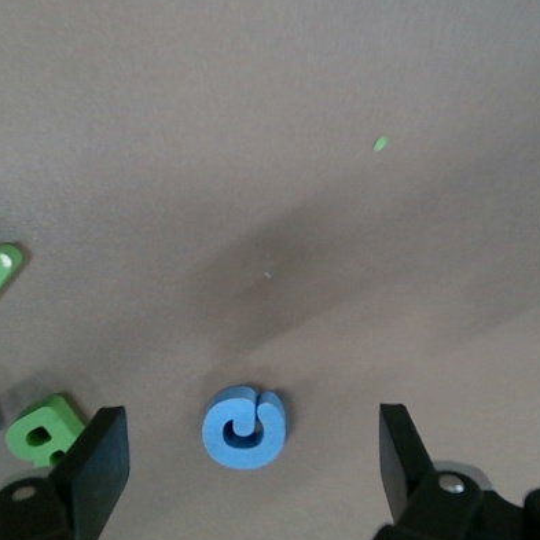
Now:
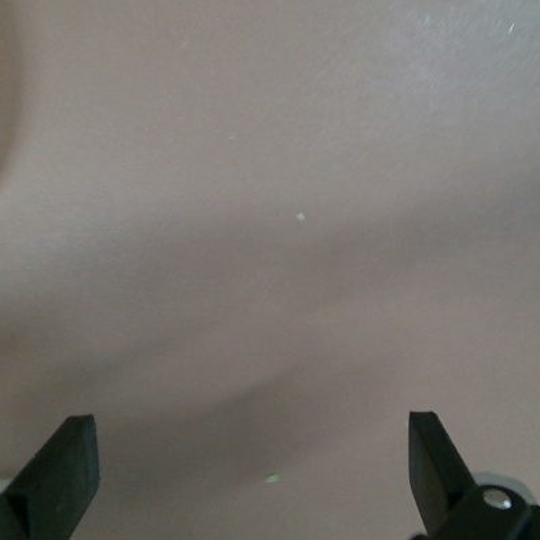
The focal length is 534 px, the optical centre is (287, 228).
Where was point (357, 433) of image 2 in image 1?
[505, 54]
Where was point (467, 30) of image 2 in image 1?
out of view
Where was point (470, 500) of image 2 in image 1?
on the gripper
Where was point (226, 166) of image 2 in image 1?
out of view
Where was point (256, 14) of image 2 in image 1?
out of view
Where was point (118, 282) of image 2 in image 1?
out of view
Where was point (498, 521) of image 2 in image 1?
on the gripper
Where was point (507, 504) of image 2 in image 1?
on the gripper
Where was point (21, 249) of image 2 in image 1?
out of view
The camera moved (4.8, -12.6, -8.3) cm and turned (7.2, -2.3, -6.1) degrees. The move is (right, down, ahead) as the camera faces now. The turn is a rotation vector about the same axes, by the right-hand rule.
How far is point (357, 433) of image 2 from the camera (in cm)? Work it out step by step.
Match in image 1: (505, 54)
Lens distortion: small
Without the rotation = (505, 54) rotated by (-7.2, 2.3, 6.1) degrees = (537, 148)
Disparity in y = 148 − 433 = -285 px
Pixels from centre = 148 − 228 = -80 px
Depth = (focal length × move down − pixels from centre × move ahead) ÷ disparity = (534 × (-12.6) − (-80) × (-8.3)) ÷ (-285) = (-6728.4 − 664) ÷ (-285) = -7392.4 ÷ (-285) = 25.9 cm
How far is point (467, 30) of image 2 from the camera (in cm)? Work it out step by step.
Match in image 1: out of view, so can't triangulate
Depth ≈ 23.2 cm
